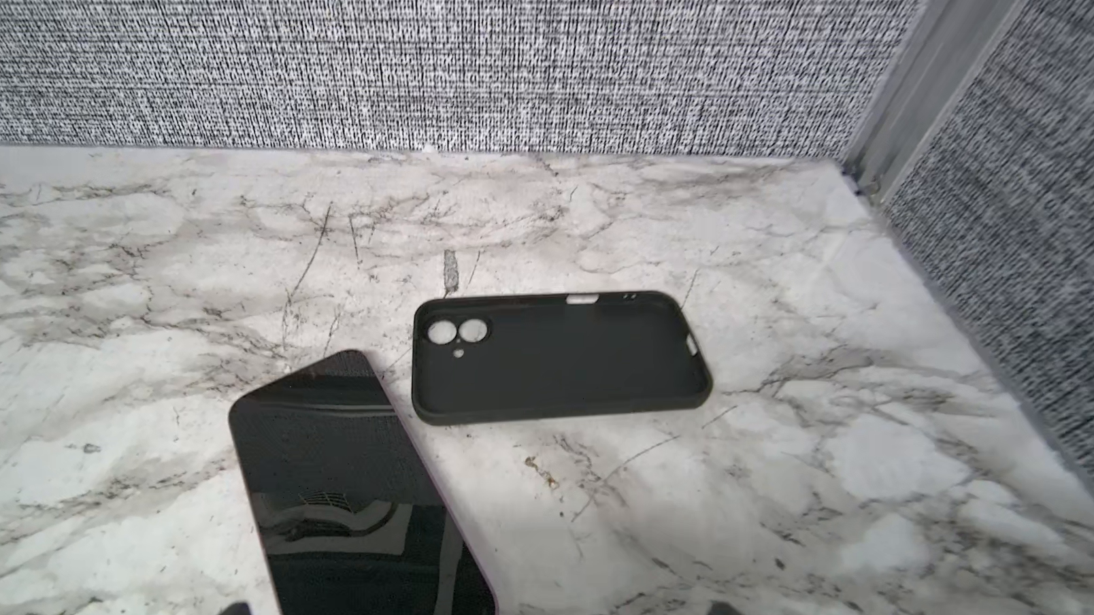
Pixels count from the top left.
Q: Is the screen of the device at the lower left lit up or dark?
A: The screen is dark, showing only reflections.
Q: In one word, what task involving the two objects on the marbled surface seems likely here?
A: Encasing
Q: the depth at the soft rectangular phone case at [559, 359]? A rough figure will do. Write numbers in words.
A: nine inches
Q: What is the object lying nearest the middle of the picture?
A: a black phone case
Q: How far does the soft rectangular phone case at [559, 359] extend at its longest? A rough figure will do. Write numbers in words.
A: six inches
